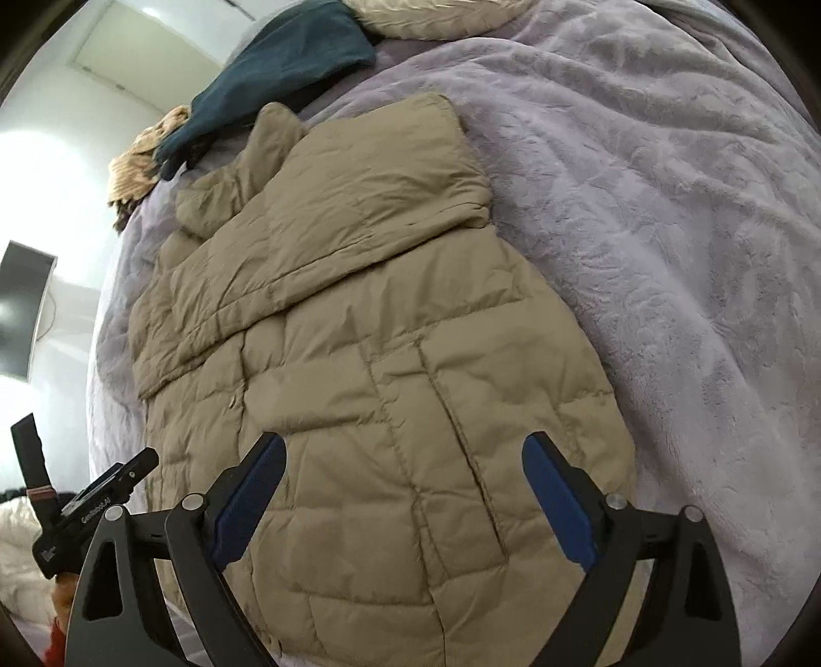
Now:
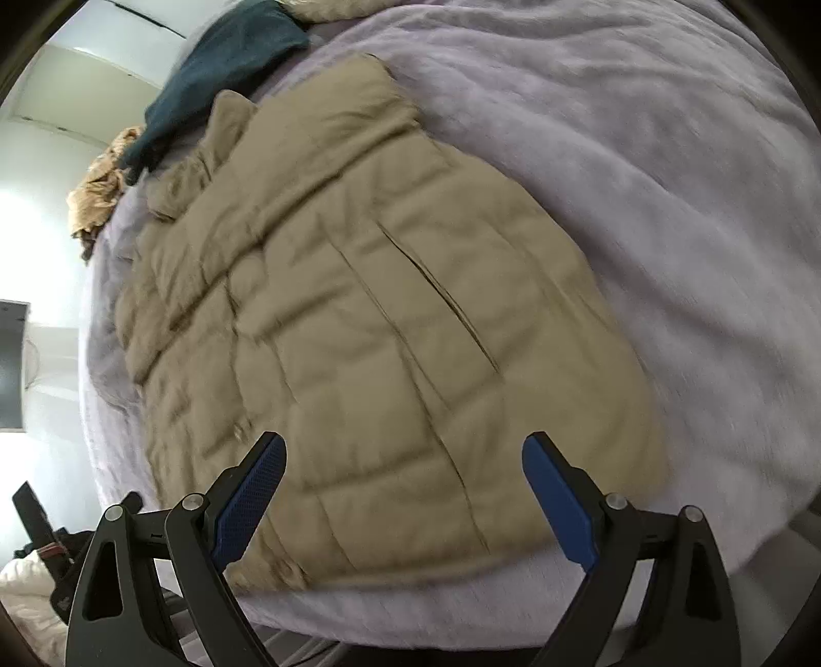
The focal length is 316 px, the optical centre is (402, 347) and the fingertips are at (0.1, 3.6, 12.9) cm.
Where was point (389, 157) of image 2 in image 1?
[446, 260]
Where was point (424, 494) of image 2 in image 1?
[406, 631]
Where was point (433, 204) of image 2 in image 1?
[487, 349]
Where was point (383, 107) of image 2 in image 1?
[449, 180]
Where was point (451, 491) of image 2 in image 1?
[431, 636]
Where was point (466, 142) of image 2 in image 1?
[540, 255]
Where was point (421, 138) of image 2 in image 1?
[489, 239]
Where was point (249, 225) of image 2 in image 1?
[272, 291]
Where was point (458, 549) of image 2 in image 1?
out of view
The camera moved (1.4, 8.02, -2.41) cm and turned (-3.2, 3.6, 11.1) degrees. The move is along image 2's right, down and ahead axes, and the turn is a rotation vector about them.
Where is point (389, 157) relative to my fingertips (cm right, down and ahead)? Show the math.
Same point in image 1: (446, 260)
Lens distortion: too large to triangulate
Depth ≈ 21.4 cm
Right of the camera ≈ -1.0 cm
Down from the camera ≈ -14.8 cm
From the fingertips = (right, down, depth) − fingertips = (-1.0, -14.8, 21.4) − (0.1, 3.6, 12.9) = (-1.1, -18.4, 8.5) cm
Would the fingertips close on that exact spot? no
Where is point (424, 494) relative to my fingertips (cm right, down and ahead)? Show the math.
Same point in image 1: (406, 631)
Lens distortion: too large to triangulate
Depth ≈ 17.2 cm
Right of the camera ≈ 1.3 cm
Down from the camera ≈ 8.7 cm
From the fingertips = (right, down, depth) − fingertips = (1.3, 8.7, 17.2) − (0.1, 3.6, 12.9) = (1.2, 5.1, 4.3) cm
Would the fingertips close on that exact spot? no
